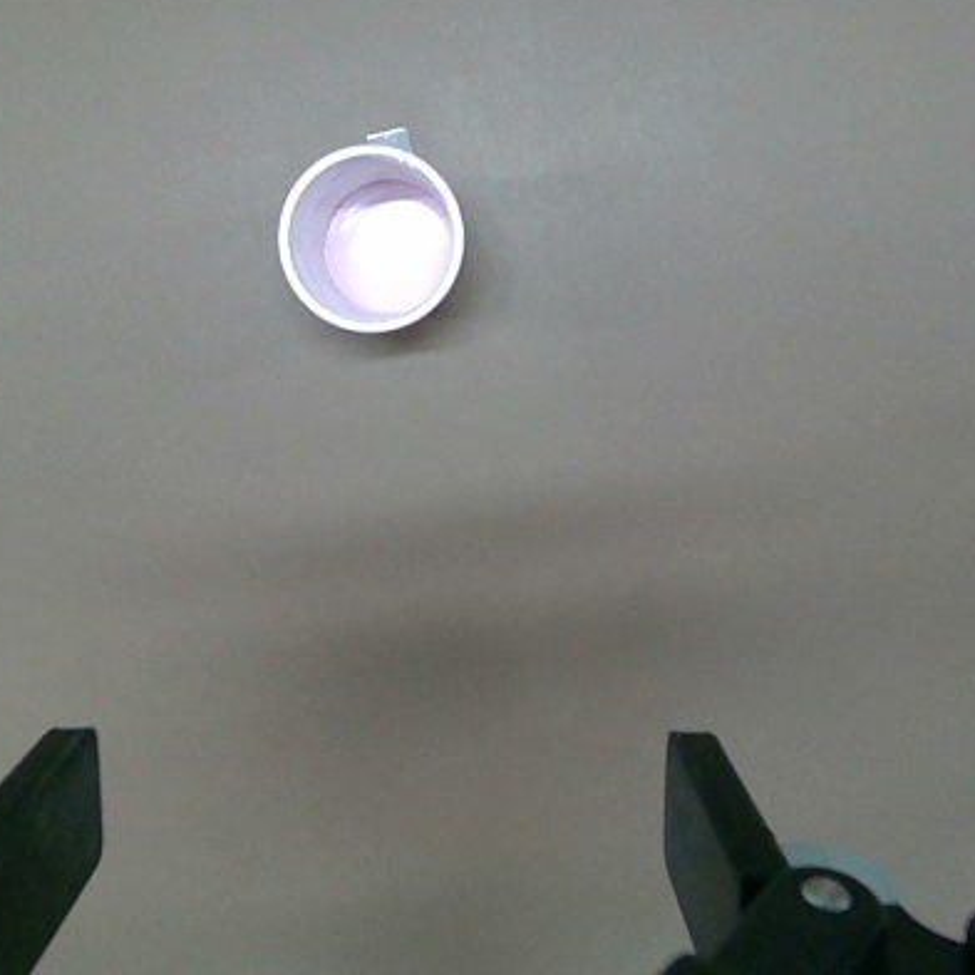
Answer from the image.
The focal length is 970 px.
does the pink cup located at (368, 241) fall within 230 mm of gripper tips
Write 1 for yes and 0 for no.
0
